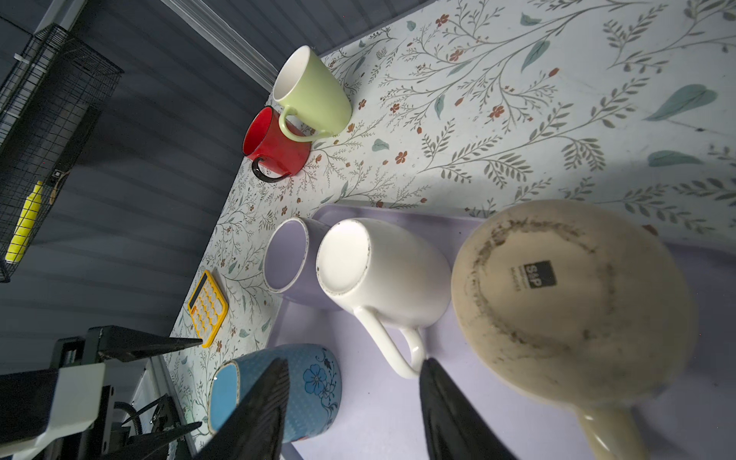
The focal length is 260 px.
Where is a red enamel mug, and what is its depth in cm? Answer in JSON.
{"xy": [272, 150], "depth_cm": 41.6}
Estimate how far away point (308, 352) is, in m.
0.265
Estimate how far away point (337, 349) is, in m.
0.286
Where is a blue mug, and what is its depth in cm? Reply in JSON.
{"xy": [315, 384], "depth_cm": 24.5}
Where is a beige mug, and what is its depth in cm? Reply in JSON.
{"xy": [573, 302], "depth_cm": 10.5}
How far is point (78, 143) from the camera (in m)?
0.420
